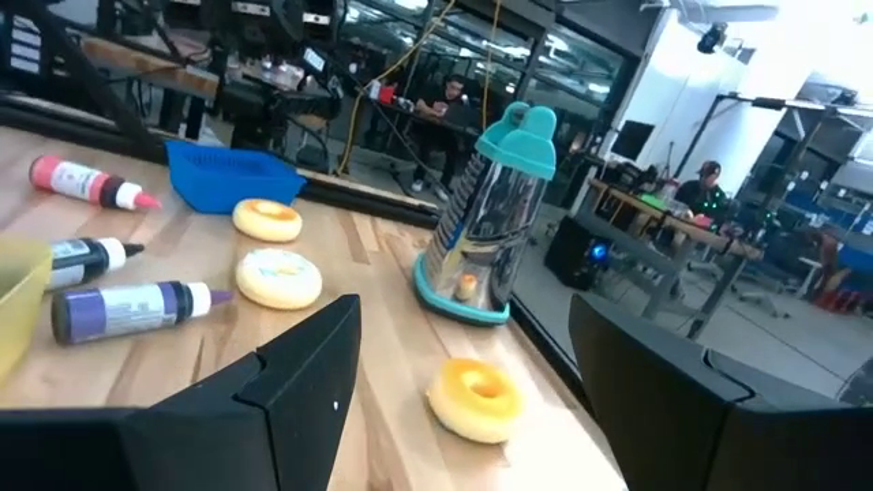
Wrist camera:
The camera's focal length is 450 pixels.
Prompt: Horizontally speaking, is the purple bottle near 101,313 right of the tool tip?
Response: no

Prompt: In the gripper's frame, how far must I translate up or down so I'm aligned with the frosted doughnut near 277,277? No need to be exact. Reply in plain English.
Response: The gripper's vertical error to the frosted doughnut near 277,277, expressed in its own frame, is 12 cm down.

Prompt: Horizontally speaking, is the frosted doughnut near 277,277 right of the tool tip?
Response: no

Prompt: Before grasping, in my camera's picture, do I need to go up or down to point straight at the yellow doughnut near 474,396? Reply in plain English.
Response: For the jaws to point directly at the yellow doughnut near 474,396, the camera frame direction is down.

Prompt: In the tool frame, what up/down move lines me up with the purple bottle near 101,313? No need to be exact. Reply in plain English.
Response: The gripper's vertical error to the purple bottle near 101,313, expressed in its own frame, is 9 cm down.

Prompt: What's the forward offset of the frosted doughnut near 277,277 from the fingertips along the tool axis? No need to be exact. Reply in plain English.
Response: In the gripper's forward direction, the gap from the tips to the frosted doughnut near 277,277 measures 28 cm.

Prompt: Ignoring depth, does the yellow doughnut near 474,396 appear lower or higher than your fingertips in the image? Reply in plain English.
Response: The yellow doughnut near 474,396 is lower in the image.

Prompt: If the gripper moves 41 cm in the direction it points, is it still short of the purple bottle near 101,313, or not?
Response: no

